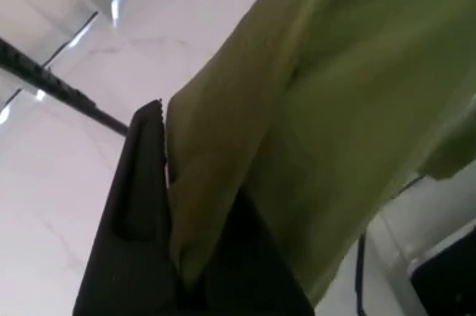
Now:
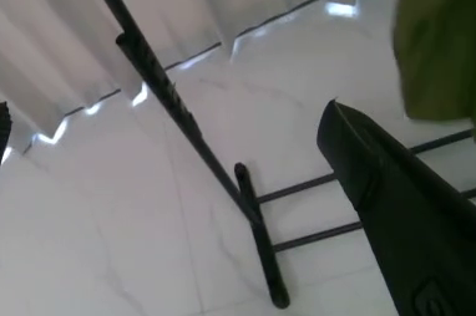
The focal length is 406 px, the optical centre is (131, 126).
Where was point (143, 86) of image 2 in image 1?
hidden
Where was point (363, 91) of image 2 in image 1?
[233, 13]
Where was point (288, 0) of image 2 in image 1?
out of view
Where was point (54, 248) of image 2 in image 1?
[15, 260]
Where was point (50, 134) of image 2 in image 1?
out of view
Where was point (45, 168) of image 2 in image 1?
out of view
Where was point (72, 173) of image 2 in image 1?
[6, 184]
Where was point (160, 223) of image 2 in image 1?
[102, 197]
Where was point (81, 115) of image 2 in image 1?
out of view
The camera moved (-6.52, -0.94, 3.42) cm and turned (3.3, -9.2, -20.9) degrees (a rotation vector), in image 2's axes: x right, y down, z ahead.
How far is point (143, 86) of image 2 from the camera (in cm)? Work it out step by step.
Match in image 1: hidden, so can't triangulate
Estimated depth ≈ 160.4 cm
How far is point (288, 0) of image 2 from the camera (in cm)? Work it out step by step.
Match in image 1: out of view, so can't triangulate
Estimated depth ≈ 143.0 cm
